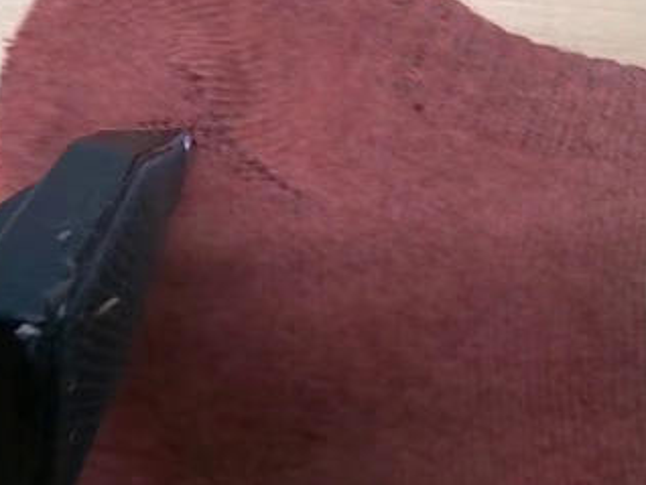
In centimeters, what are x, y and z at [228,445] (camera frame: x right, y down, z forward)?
(-1.0, 2.2, 9.1)

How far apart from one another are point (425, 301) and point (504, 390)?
0.047 feet

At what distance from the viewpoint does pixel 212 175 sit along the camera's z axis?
103 mm

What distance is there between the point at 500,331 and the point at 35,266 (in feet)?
0.181

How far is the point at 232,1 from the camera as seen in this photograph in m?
0.110

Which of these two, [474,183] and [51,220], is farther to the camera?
[474,183]

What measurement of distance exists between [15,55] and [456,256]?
6.6cm

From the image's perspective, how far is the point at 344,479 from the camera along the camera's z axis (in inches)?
3.68

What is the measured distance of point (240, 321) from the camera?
3.82 inches

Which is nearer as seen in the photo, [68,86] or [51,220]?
[51,220]

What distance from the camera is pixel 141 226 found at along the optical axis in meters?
0.081

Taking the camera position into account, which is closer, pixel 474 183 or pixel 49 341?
pixel 49 341

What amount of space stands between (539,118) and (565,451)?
0.143 feet

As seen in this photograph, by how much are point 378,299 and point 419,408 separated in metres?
0.014

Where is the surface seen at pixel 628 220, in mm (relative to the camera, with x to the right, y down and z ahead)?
(40, -3, 103)

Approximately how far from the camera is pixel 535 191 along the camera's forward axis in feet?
0.338

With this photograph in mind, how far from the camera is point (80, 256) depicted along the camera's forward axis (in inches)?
2.71

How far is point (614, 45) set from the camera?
12.1cm

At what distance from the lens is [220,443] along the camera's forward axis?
0.300 ft

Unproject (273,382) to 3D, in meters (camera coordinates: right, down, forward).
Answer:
(-0.006, 0.016, 0.095)
